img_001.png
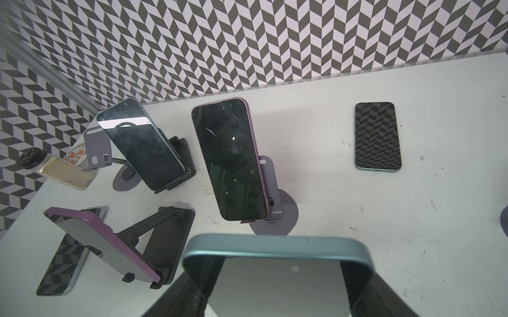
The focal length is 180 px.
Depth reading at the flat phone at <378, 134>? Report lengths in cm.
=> 33.1
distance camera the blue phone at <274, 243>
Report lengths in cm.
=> 6.4
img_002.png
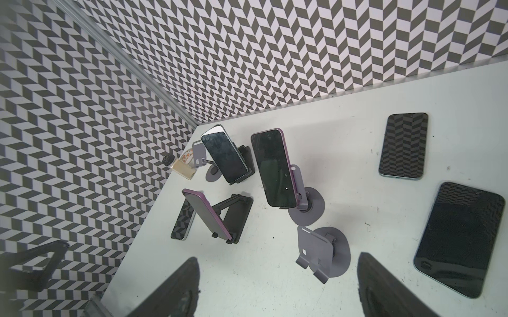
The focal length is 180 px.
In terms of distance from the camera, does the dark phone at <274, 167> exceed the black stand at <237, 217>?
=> No.
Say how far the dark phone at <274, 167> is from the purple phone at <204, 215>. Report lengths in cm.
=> 20.0
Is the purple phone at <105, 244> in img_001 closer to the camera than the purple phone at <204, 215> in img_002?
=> Yes.
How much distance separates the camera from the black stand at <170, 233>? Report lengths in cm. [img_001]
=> 31.6
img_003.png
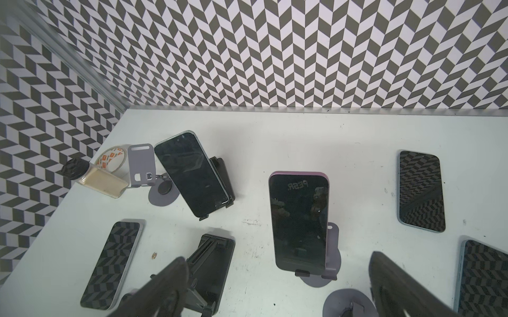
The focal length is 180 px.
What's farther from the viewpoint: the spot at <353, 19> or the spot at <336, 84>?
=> spot at <336, 84>
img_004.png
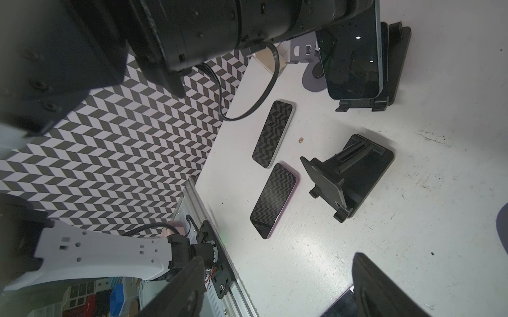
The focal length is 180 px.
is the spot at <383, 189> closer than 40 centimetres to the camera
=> Yes.
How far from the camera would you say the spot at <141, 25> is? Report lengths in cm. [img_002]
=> 54.1
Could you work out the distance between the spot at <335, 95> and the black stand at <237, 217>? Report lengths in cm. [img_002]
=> 43.9
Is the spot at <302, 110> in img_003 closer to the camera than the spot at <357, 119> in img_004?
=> No.
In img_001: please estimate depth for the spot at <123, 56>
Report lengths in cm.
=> 46.6
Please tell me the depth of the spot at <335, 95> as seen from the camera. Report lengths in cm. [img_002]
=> 54.1
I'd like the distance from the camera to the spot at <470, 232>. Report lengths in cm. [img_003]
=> 30.0
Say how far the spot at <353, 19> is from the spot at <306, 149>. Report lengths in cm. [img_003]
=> 23.9
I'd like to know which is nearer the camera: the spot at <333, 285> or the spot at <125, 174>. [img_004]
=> spot at <333, 285>
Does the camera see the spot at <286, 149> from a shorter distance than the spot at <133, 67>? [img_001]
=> Yes.
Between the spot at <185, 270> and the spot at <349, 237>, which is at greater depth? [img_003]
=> spot at <349, 237>
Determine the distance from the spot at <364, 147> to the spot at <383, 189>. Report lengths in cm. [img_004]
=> 6.4
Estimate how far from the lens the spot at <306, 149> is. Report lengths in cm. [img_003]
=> 42.4
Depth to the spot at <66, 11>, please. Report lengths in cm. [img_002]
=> 54.0
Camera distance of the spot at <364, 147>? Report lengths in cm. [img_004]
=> 24.9
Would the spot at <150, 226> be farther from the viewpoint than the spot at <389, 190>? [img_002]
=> Yes.
